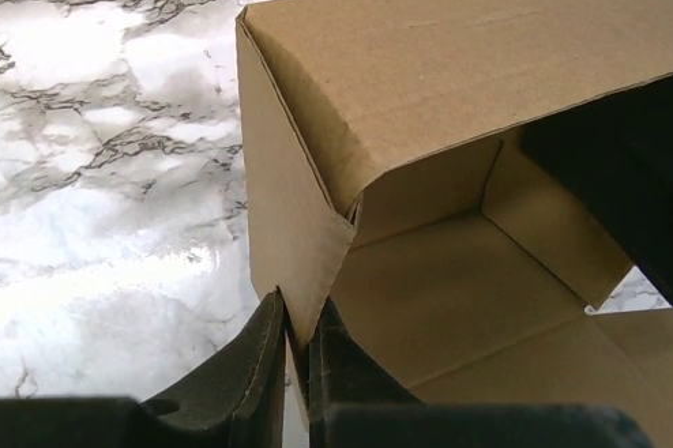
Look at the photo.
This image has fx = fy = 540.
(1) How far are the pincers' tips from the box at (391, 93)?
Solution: The fingertips are 0.072 m from the box at (391, 93).
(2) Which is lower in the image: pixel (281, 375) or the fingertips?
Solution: Pixel (281, 375) is lower in the image.
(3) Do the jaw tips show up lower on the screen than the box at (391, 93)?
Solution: Yes.
